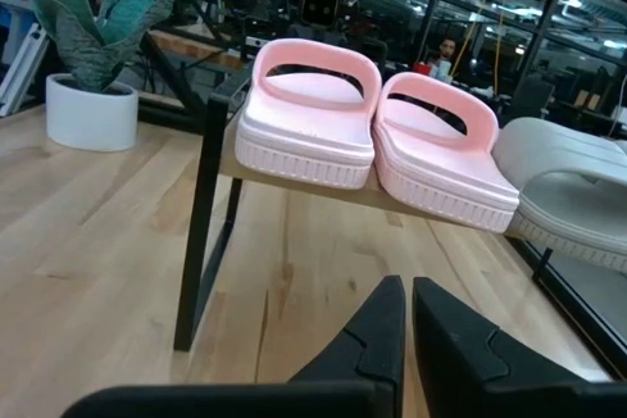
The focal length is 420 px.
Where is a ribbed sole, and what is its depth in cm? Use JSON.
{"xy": [264, 159], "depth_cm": 20.3}
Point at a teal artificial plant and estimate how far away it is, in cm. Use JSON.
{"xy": [95, 40], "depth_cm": 47.9}
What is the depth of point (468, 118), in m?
0.325
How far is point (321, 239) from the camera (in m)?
0.503
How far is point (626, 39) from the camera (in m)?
4.395
